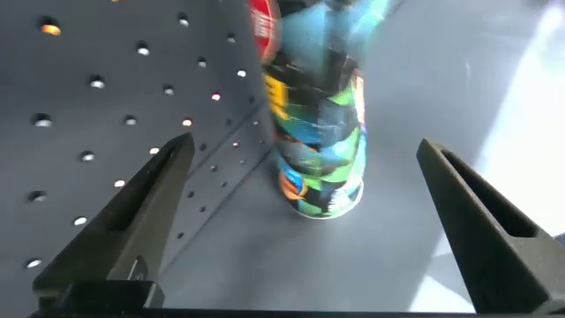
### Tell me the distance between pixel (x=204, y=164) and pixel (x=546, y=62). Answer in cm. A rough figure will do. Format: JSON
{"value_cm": 38}

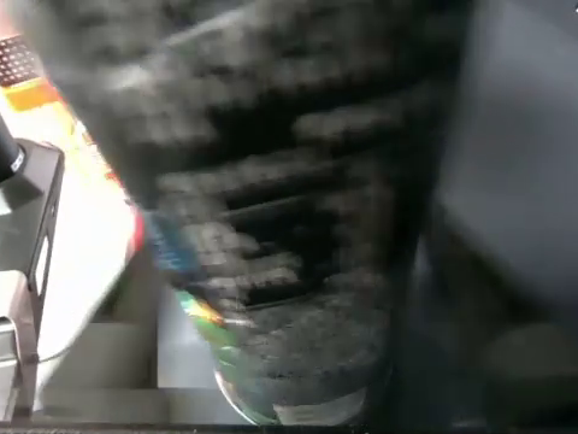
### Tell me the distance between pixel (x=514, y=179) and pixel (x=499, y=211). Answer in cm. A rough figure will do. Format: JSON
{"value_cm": 3}

